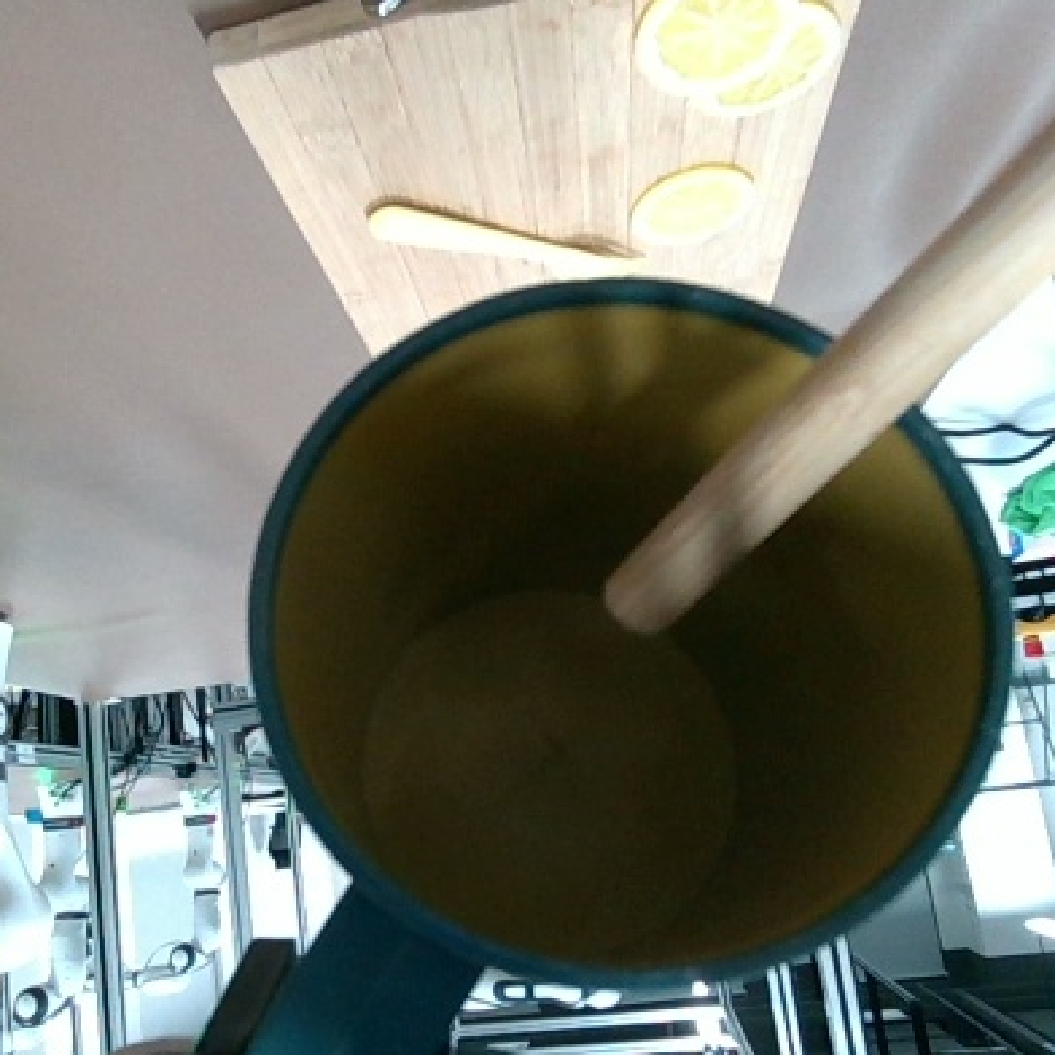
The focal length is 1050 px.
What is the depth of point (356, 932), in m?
0.12
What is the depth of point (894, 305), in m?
0.10
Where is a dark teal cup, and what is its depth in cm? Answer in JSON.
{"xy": [555, 795], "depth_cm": 17.3}
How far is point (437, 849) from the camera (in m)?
0.17
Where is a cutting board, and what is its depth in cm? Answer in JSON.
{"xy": [510, 114], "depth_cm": 42.3}
